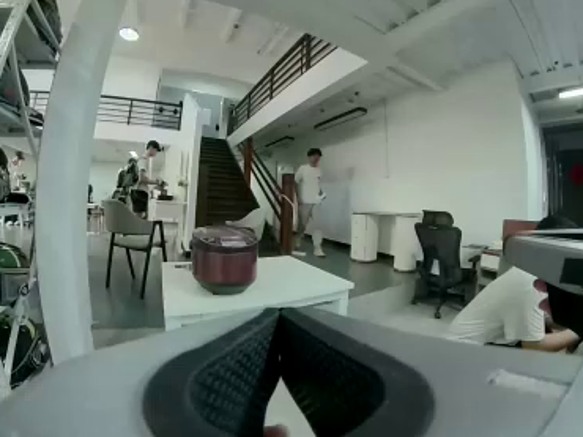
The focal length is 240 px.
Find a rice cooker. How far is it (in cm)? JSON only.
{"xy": [222, 261], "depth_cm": 78.9}
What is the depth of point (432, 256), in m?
2.177
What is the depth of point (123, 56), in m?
5.678
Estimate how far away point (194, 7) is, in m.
5.151
